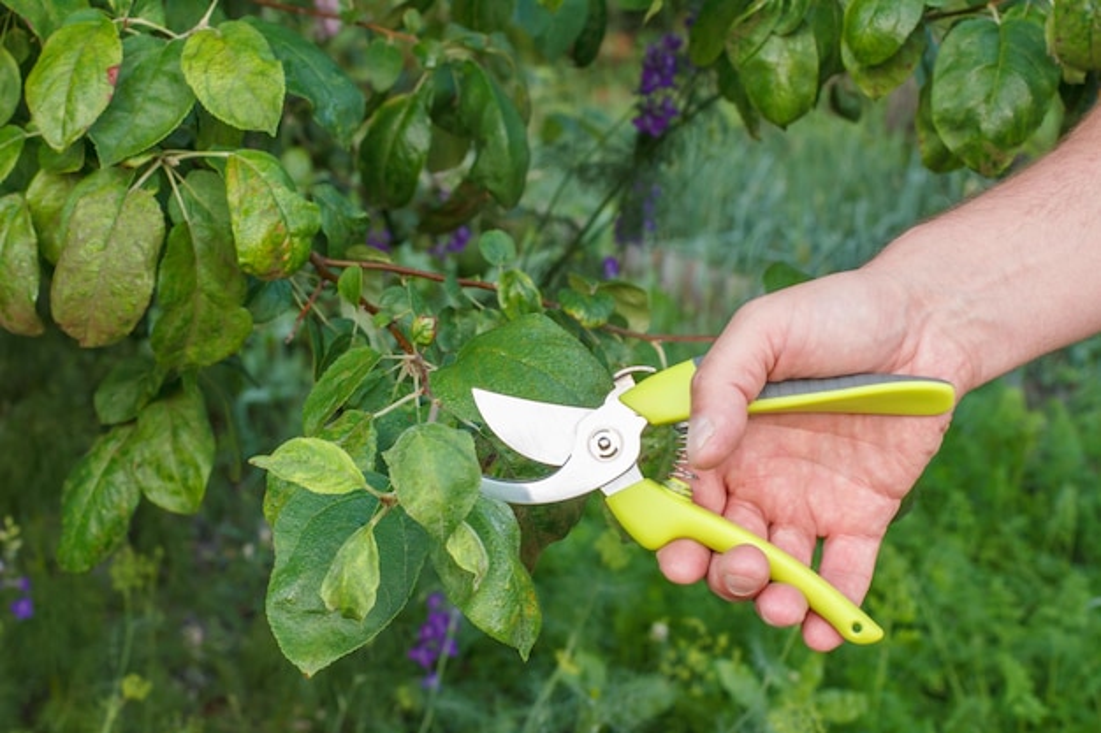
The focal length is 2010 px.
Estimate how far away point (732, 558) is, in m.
0.886
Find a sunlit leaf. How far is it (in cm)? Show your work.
Location: (310, 568)
Endpoints: (292, 661), (371, 498)
Apparent span = √((371 - 292)² + (661 - 498)²) = 181 px
True span ≈ 6.7 cm
Distance from the camera = focal length · true span / apparent span = 2010 · 6.7 / 181 = 74.4 cm
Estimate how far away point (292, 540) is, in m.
0.738
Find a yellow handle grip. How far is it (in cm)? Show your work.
Location: (799, 396)
Endpoints: (619, 396), (954, 396)
Apparent span = 954 - 619 = 335 px
True span ≈ 14.6 cm
Distance from the camera = focal length · true span / apparent span = 2010 · 14.6 / 335 = 87.6 cm
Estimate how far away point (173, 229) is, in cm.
85.7
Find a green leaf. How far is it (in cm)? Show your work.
Location: (201, 282)
Endpoints: (197, 366), (204, 171)
Apparent span = √((204 - 197)² + (366 - 171)²) = 195 px
True span ≈ 8.5 cm
Distance from the camera = focal length · true span / apparent span = 2010 · 8.5 / 195 = 87.6 cm
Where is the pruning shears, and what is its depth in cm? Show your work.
Location: (670, 501)
Endpoints: (488, 424), (948, 410)
Apparent span = √((948 - 488)² + (424 - 410)²) = 460 px
True span ≈ 20.1 cm
Distance from the camera = focal length · true span / apparent span = 2010 · 20.1 / 460 = 87.8 cm
